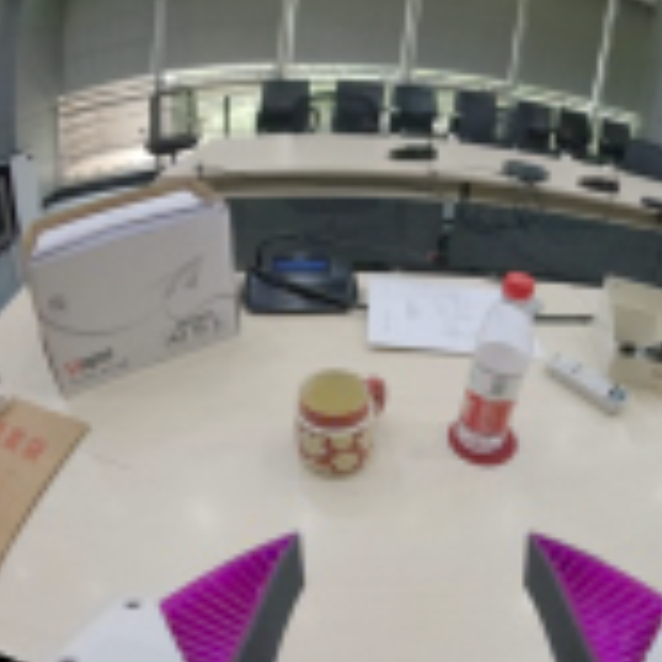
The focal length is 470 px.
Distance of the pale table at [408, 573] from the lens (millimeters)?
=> It's 409 mm away.
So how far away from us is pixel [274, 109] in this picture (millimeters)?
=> It's roughly 4446 mm from the lens.
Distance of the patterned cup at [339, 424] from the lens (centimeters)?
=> Around 47.5 cm.
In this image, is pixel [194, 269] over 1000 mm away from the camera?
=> No
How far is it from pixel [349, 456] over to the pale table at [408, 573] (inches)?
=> About 5.7 in apart.
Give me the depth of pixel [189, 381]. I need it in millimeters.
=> Roughly 664 mm.
